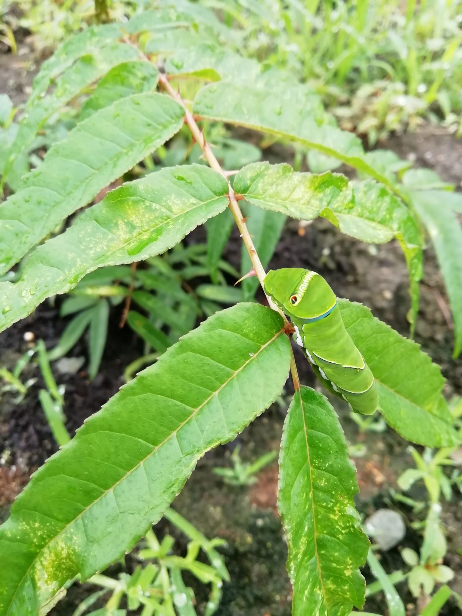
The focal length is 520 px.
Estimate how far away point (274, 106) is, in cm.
12.9
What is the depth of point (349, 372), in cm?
10.4
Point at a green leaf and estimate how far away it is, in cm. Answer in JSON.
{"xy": [283, 119], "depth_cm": 12.8}
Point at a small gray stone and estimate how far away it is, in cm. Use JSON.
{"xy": [385, 528], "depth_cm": 18.2}
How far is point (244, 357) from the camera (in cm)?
9.8
